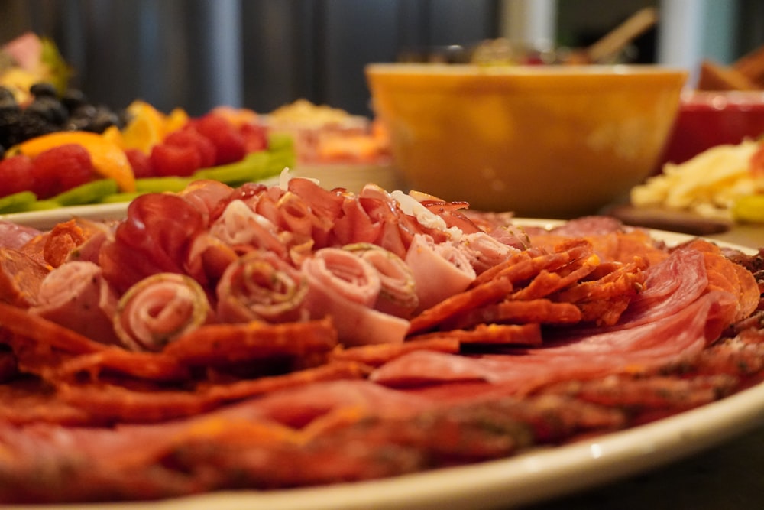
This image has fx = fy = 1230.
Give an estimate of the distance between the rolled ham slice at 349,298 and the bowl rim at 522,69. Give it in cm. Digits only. 46.6
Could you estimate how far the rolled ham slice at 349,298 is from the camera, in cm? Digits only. 50.8
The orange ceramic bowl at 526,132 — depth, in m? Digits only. 0.901
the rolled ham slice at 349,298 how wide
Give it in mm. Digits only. 32
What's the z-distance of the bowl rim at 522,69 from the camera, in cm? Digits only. 93.0
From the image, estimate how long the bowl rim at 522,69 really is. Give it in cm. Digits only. 24.2
